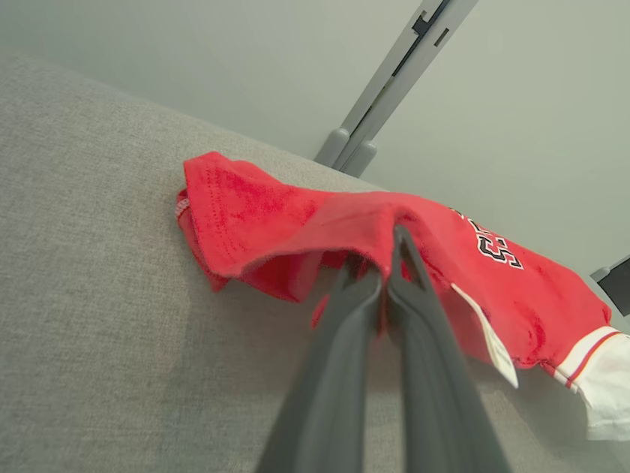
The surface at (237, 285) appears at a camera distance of 23.3 cm.
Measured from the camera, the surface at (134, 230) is 22.7 cm away.
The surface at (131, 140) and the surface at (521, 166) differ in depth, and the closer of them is the surface at (131, 140).
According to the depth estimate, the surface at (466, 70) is 65.1 cm from the camera.
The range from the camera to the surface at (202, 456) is 17.4 cm.
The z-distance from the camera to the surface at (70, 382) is 17.0 cm.
